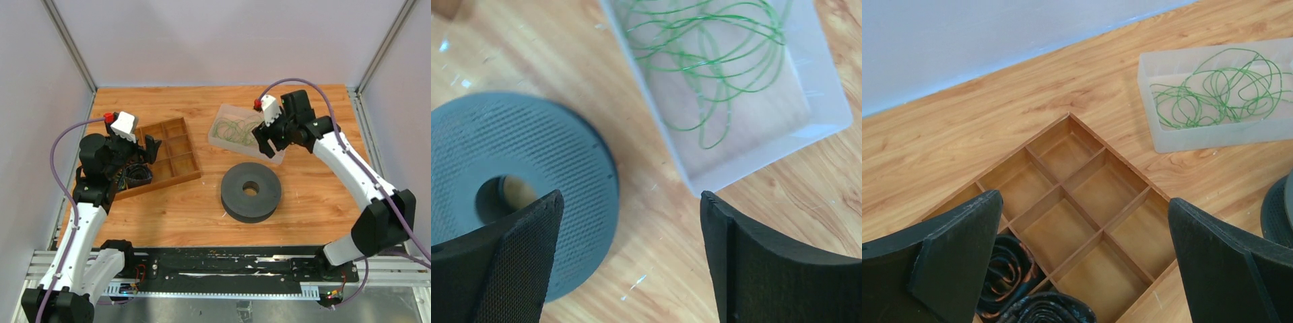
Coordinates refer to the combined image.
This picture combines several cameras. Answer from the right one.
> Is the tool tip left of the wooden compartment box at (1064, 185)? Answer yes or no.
no
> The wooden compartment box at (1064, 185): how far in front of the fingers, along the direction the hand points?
6.0 in
